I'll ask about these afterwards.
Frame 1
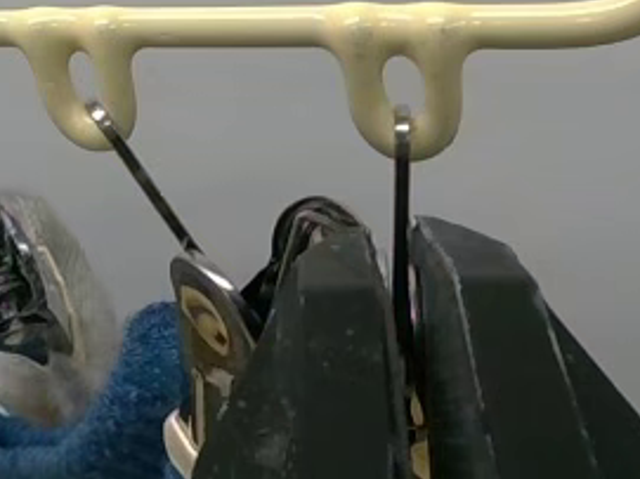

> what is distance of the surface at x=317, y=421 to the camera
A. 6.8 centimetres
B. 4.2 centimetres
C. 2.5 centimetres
A
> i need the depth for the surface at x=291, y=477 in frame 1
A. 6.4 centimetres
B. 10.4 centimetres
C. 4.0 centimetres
A
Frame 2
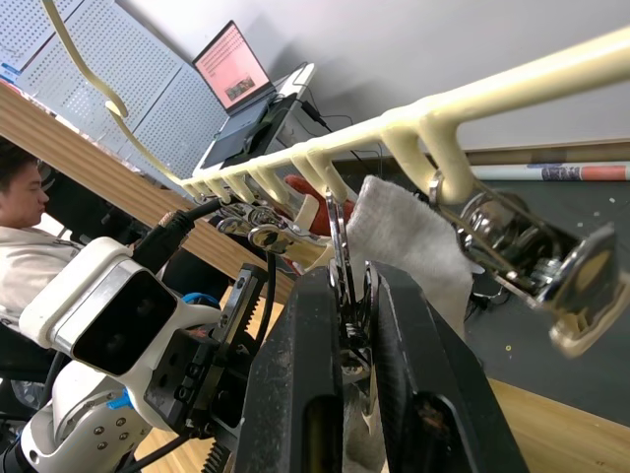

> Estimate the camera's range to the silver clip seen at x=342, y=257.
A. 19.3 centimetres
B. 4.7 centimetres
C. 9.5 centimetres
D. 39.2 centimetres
C
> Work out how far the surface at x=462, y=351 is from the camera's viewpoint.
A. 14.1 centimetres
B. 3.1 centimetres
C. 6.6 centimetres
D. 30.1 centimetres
C
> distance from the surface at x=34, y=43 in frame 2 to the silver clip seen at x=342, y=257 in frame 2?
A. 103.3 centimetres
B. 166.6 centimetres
B
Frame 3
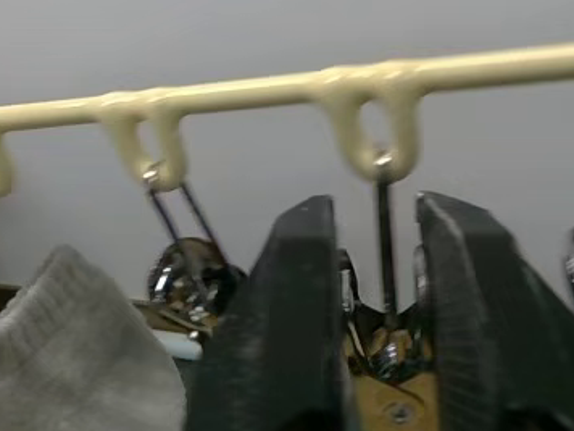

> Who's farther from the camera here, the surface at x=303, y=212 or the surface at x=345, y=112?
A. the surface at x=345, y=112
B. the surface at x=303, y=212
A
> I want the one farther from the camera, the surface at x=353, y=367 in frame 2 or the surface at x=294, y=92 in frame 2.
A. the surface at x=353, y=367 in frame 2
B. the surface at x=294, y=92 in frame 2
B
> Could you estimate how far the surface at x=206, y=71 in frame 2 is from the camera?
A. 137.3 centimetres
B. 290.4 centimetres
A
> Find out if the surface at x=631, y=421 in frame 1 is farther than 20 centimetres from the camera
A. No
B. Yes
A
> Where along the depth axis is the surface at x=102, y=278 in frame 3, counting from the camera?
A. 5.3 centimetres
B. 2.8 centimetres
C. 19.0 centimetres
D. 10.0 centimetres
C
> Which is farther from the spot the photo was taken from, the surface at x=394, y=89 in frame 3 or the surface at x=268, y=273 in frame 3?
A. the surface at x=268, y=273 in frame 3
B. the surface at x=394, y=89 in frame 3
B
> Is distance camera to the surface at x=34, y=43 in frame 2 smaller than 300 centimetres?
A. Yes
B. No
A
